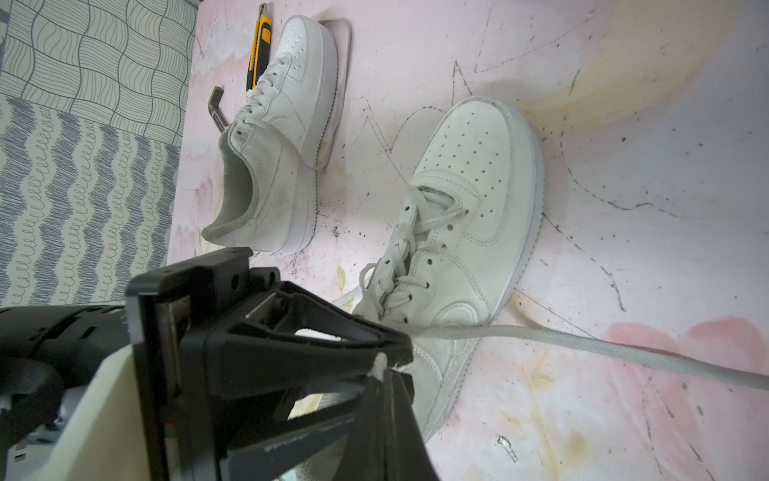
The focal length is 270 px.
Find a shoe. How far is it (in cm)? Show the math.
Position in the image: (270, 141)
Endpoints: (230, 125), (320, 142)
Apparent size = sqrt((320 - 230)^2 + (142 - 125)^2) = 92 px
Actual size: about 10.5 cm
Depth = focal length * actual size / apparent size = 270 * 10.5 / 92 = 30.8 cm
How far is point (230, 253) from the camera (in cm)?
13.9
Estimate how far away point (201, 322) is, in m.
0.109
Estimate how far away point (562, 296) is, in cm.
19.8
